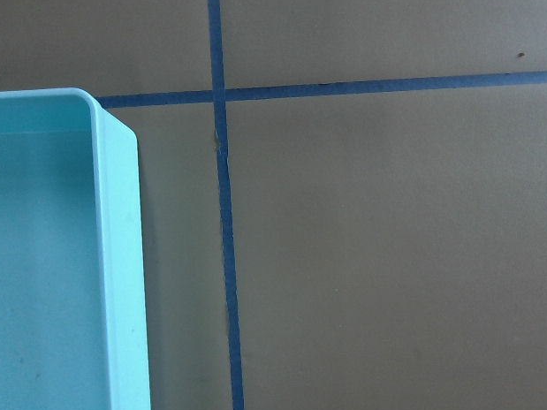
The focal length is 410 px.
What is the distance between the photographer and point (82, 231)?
346 mm

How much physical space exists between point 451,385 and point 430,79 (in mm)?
270

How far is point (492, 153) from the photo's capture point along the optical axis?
0.35m

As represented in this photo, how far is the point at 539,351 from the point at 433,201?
16.4 cm

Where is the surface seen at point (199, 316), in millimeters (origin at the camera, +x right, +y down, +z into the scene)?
(-65, 98, 358)

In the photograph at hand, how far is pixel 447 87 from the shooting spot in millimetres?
349

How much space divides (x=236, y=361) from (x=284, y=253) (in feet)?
0.34

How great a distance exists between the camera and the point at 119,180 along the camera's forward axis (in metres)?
0.29

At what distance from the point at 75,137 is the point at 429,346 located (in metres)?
0.35

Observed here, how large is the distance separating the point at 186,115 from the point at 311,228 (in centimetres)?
14.5

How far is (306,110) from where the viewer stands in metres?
0.35

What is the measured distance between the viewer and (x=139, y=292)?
0.33m

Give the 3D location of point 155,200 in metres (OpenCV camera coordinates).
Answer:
(-0.101, -0.004, 0.353)

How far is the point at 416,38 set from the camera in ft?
1.14

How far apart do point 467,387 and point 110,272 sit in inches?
12.44

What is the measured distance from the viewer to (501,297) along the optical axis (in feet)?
1.17

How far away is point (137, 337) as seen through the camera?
12.71 inches

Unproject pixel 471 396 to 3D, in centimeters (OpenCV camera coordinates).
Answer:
(17.6, 17.0, 36.2)
